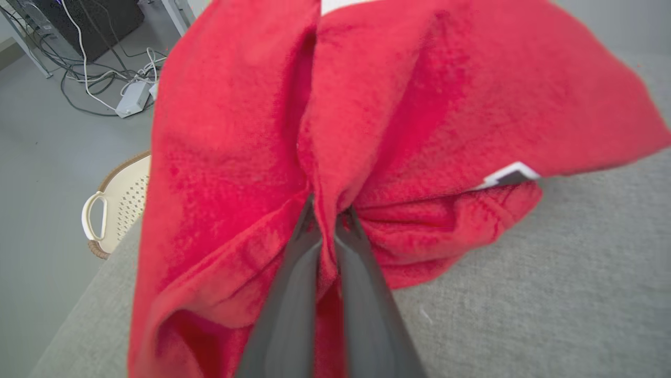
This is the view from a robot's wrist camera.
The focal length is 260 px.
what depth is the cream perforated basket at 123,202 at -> 553 millimetres from the camera.
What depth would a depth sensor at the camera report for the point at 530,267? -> Looks like 112 millimetres.
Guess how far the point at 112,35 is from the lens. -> It's roughly 1293 millimetres from the lens.
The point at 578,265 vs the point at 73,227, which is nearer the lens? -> The point at 578,265 is nearer.
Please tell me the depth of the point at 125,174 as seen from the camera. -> The point at 125,174 sits about 585 millimetres away.
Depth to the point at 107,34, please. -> 1268 millimetres from the camera.
